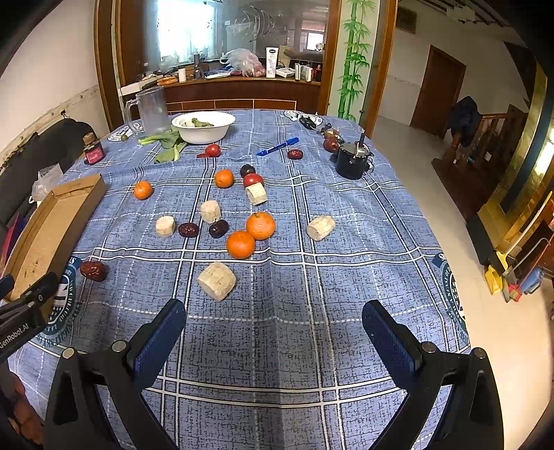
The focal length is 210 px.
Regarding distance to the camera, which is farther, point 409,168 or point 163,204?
point 409,168

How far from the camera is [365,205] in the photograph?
0.33 m

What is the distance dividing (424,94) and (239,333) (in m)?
5.02

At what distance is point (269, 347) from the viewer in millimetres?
181

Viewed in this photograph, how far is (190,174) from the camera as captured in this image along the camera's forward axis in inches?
14.17

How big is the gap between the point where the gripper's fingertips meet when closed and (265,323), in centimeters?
8.4

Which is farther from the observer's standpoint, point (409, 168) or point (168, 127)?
point (409, 168)

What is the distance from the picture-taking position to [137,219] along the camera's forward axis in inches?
11.04

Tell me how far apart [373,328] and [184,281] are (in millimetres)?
201

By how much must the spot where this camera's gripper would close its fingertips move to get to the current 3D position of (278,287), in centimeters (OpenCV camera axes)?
(0.4, 1.6, 9.6)

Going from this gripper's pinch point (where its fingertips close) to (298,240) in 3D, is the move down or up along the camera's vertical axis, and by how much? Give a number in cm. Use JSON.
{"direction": "up", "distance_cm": 3.4}

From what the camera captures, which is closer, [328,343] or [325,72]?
[328,343]

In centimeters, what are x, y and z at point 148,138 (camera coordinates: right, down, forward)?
(-33.5, -26.9, 45.1)

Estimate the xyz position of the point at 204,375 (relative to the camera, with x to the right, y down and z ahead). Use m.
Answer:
(-0.063, 0.125, 0.158)

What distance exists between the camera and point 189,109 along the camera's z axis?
90.2 cm

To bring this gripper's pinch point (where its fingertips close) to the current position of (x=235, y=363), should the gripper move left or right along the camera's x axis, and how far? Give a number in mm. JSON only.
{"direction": "left", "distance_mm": 36}

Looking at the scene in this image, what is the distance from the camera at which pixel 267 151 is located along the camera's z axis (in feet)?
1.36

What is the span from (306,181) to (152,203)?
0.26 meters

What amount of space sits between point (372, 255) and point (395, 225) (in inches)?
3.36

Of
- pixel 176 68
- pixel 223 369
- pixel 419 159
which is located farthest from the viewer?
pixel 419 159

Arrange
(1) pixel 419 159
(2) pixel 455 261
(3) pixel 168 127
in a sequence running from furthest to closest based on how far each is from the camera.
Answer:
(1) pixel 419 159
(2) pixel 455 261
(3) pixel 168 127

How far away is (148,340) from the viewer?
0.215 ft

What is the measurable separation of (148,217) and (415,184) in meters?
2.37

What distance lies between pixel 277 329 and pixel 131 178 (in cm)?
40.0

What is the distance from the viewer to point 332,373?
6.50 inches

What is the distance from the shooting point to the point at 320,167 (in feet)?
1.25

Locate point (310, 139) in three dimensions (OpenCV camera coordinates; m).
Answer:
(0.090, -0.241, 0.471)
